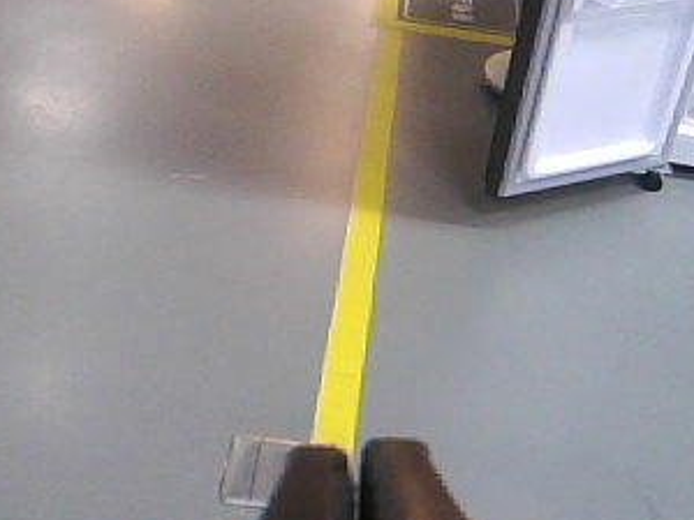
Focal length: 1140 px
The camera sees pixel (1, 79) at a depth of 2.2 m.
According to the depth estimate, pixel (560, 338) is 1.7 m from the camera.
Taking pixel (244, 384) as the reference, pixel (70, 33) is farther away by 0.9 m.
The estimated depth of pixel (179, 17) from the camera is 2.5 m.
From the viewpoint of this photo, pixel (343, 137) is 2.1 m away.
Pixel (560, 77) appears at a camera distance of 1.8 m.
